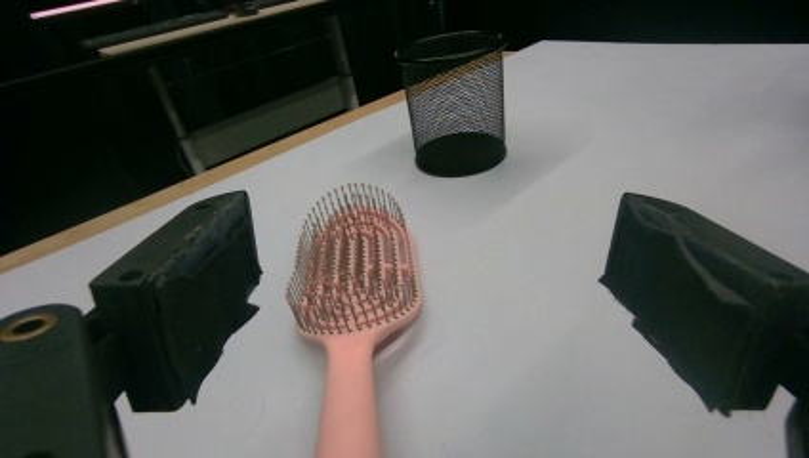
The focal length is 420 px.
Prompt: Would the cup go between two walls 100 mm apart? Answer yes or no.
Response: Yes.

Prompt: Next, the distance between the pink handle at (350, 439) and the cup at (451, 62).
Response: 252 mm.

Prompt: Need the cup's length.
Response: 125 mm.

